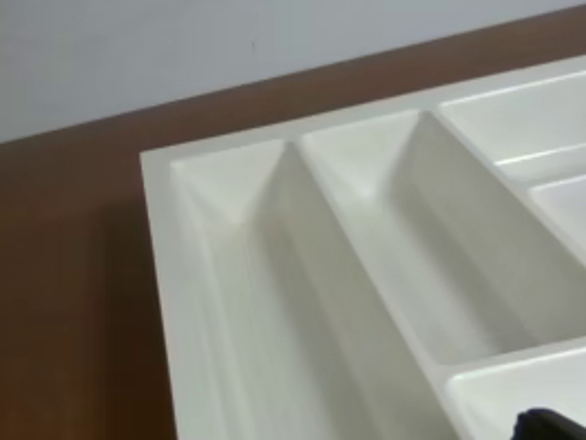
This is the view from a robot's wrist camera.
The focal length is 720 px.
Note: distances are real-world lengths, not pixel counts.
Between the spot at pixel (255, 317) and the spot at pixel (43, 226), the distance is 183 mm.
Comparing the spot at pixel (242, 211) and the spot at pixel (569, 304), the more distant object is the spot at pixel (242, 211).
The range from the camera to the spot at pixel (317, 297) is 379 mm.
